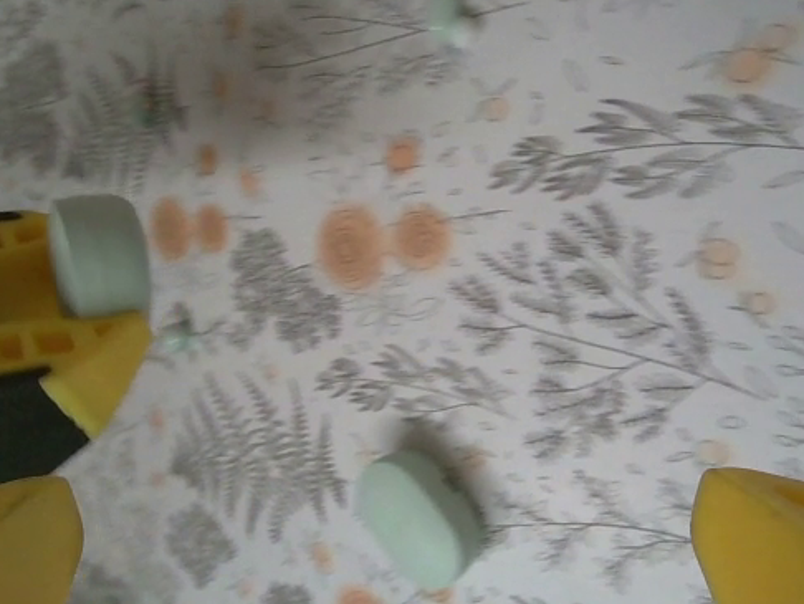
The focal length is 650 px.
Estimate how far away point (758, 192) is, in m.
0.205
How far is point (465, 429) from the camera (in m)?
0.281
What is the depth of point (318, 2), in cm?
31.1
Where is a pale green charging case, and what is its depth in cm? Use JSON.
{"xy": [427, 525], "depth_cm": 26.8}
